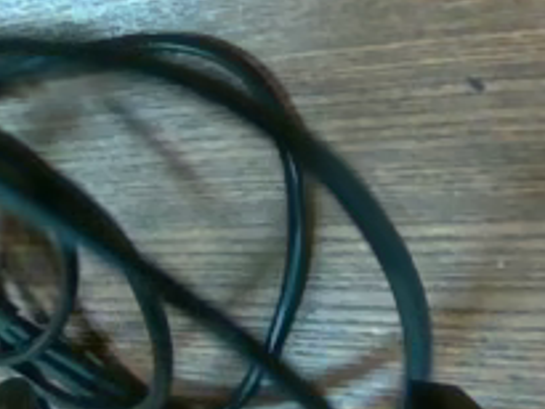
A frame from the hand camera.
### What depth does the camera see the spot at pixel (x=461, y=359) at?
The scene depth at the spot at pixel (x=461, y=359) is 16.3 cm.

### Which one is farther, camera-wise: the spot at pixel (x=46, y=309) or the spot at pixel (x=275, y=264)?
Ranking the spot at pixel (x=46, y=309) and the spot at pixel (x=275, y=264) by depth, the farther comes out as the spot at pixel (x=46, y=309).

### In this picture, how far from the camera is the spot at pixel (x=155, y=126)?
The depth of the spot at pixel (x=155, y=126) is 17.7 cm.

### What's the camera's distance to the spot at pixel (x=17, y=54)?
The spot at pixel (x=17, y=54) has a depth from the camera of 18.7 cm.

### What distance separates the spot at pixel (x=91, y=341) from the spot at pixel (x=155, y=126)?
As the crow flies, the spot at pixel (x=91, y=341) to the spot at pixel (x=155, y=126) is 5.4 cm.

